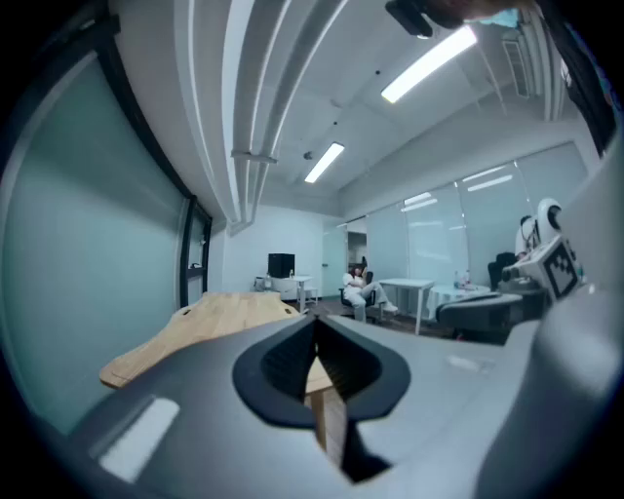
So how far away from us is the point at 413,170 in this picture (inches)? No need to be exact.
It's 102 in away.
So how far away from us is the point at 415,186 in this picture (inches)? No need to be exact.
It's 102 in away.
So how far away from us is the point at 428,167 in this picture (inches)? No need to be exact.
It's 90 in away.
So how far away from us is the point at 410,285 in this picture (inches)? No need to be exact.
It's 79 in away.
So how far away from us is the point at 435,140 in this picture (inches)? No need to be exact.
It's 81 in away.
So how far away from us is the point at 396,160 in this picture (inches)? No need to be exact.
It's 116 in away.
